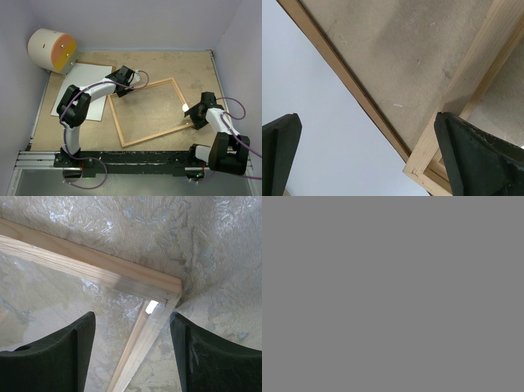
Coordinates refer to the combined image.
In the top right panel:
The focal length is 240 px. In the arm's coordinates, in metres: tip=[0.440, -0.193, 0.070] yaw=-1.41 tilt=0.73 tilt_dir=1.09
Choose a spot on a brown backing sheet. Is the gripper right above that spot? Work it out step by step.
Brown backing sheet: at (320, 48)
Where the gripper would land: (409, 89)
Gap right in the image ≈ -0.089 m
Gap up in the image ≈ 0.020 m
Image right, in the arm's axes = (cos(yaw), sin(yaw)) = (cos(-1.41), sin(-1.41)) = (0.160, -0.987)
Image up, in the arm's axes = (-sin(yaw), cos(yaw)) = (0.987, 0.160)
Move = gap right × image right + gap up × image up = -0.089 × (0.160, -0.987) + 0.020 × (0.987, 0.160) = (0.006, 0.091) m
Goal = tip + move = (0.440, -0.193) + (0.006, 0.091) = (0.446, -0.102) m
Length of the move = √(0.006² + 0.091²) = 0.091 m
Lined up (within 0.02 m)? 0.091 ≥ 0.02, so no
